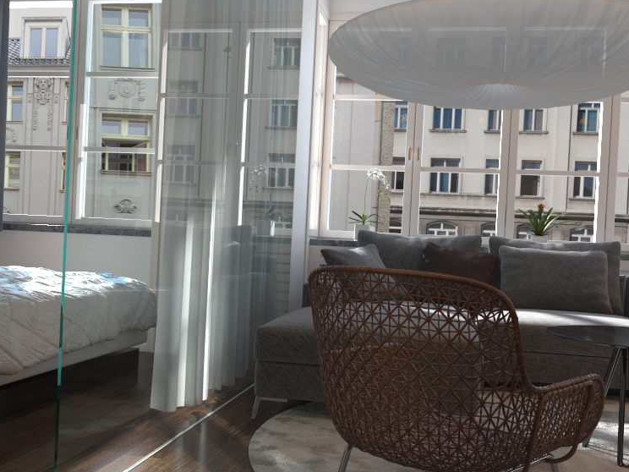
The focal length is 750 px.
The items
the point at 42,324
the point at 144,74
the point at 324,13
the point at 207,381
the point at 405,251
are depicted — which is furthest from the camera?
the point at 324,13

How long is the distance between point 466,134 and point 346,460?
2370 inches

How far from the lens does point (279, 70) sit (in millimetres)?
4253

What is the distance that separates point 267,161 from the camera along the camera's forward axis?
4077 mm

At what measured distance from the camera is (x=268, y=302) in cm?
424

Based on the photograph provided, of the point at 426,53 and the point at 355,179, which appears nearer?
the point at 426,53

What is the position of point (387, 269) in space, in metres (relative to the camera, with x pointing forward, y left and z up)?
(1.89, -0.18, -0.08)

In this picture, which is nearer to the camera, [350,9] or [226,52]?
[226,52]

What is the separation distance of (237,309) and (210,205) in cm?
69

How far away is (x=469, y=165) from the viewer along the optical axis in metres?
60.3

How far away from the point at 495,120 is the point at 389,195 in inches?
405

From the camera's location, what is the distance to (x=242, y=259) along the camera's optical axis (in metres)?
3.66

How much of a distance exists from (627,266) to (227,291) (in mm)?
2950

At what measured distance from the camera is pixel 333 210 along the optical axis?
6394 centimetres

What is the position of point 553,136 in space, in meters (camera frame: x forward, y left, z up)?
(57.29, -18.13, 7.53)

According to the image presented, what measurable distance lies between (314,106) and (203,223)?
2.41 meters

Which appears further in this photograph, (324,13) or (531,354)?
(324,13)

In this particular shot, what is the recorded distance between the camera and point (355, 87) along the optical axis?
208 feet

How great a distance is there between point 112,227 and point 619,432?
1969 millimetres

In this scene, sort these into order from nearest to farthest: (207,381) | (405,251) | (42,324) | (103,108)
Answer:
(103,108) → (42,324) → (207,381) → (405,251)

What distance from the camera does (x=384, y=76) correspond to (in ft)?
10.2

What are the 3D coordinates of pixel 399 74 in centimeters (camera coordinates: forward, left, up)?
(303, -34, 65)

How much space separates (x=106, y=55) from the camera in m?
2.15
